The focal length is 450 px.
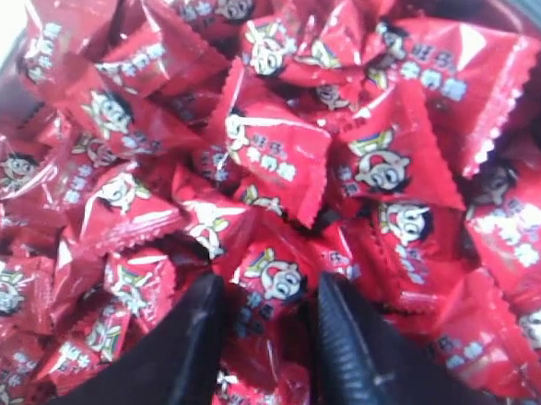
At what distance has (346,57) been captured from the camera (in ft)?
0.336

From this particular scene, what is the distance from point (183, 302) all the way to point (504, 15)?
0.088 m

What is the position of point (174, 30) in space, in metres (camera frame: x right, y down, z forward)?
(-0.027, -0.048, 0.126)

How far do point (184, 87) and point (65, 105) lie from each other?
3.8 centimetres

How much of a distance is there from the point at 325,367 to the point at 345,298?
1.9 centimetres

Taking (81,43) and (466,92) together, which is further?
(81,43)

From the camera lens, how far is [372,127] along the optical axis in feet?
0.337

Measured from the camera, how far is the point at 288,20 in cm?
10.6

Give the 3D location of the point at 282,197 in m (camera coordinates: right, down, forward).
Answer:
(0.003, -0.001, 0.122)

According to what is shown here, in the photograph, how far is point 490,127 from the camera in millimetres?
95

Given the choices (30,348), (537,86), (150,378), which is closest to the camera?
(150,378)

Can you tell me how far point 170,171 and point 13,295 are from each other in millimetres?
68

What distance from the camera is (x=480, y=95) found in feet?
0.310

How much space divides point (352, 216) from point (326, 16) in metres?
0.052

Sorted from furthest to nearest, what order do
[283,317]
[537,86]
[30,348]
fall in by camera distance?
[30,348]
[283,317]
[537,86]

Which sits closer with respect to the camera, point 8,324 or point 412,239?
point 412,239

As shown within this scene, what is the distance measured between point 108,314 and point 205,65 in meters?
0.084

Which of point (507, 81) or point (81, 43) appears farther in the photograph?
point (81, 43)

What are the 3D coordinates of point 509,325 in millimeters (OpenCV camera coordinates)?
(54, 28, 105)

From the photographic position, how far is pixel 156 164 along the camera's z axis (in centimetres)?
13.6

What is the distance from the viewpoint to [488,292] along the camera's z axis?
4.16 inches

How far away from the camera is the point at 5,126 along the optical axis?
16.5 cm

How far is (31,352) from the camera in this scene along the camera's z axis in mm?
166
